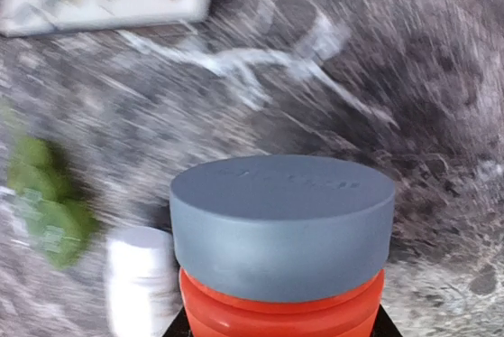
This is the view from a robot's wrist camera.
Q: If the grey cap located at [271, 229] shifted slightly right in the frame, would the horizontal distance between the grey cap located at [271, 229] and the white bottle located at [141, 275] shrink?
A: yes
B: no
A: B: no
Q: Subtracting the camera distance of the grey cap located at [271, 229] from that of the white bottle located at [141, 275], is the result positive or negative?
A: negative
B: positive
A: B: positive
Q: Knock the grey cap located at [271, 229] into the white bottle located at [141, 275]: which way does the white bottle located at [141, 275] go on camera, right or left?
A: right
B: left
A: B: left
